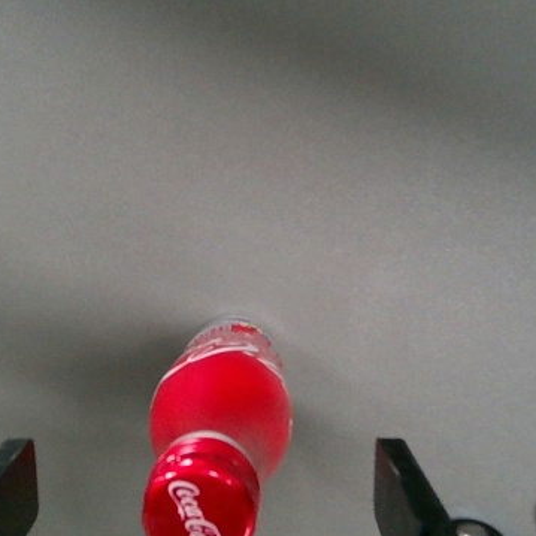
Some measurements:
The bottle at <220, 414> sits 1 centimeter from the gripper's fingertips.
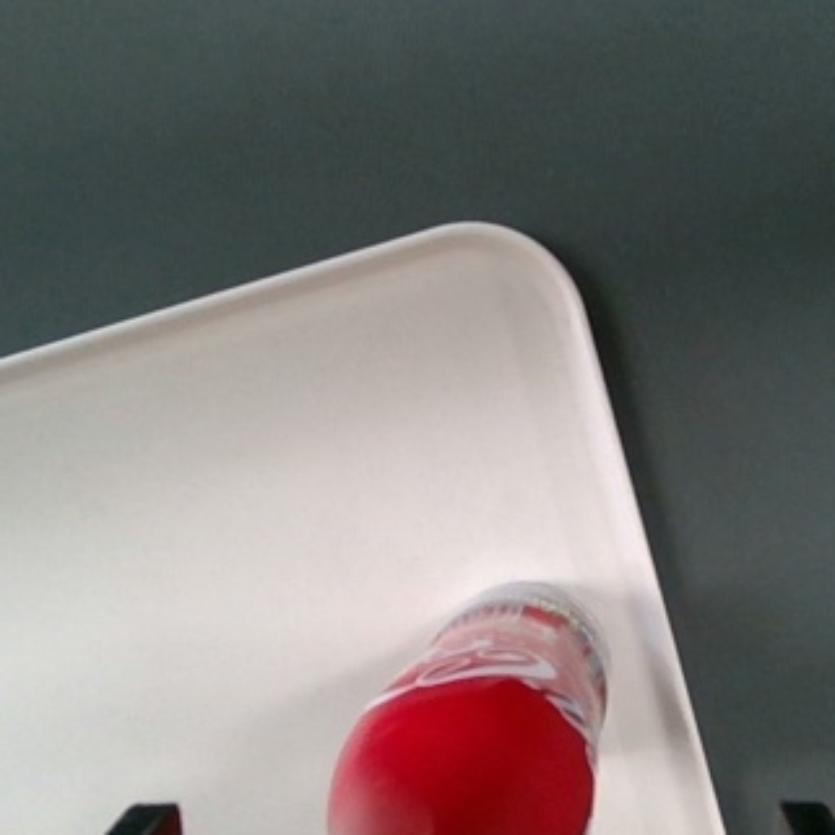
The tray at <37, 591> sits 22 centimeters from the gripper's fingertips.
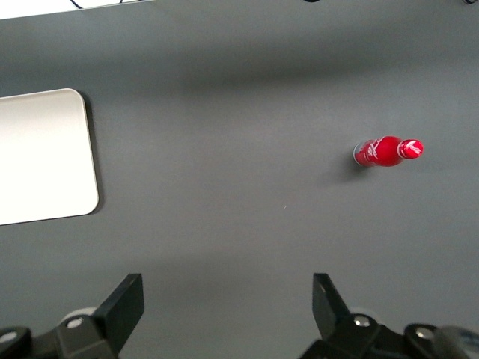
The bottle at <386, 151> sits 39 centimeters from the gripper's fingertips.
